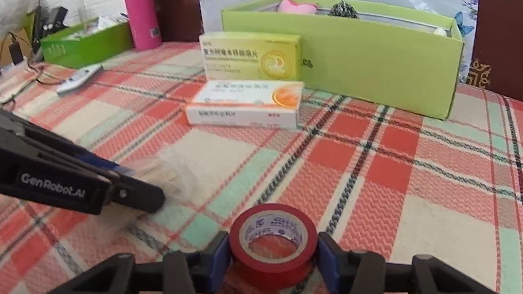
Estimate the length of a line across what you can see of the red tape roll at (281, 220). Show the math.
Actual size ≈ 3.9 cm
Opposite edges: (230, 246), (316, 246)
Size in the image = 316 - 230 = 86 px
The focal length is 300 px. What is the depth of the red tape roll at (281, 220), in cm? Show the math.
Distance = focal length × actual size / size in the image = 300 × 3.9 / 86 = 13.6 cm
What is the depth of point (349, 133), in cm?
26.5
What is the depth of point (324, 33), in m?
0.285
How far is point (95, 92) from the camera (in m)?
0.395
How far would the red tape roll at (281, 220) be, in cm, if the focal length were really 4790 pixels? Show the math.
Distance = focal length × actual size / size in the image = 4790 × 3.9 / 86 = 217.2 cm
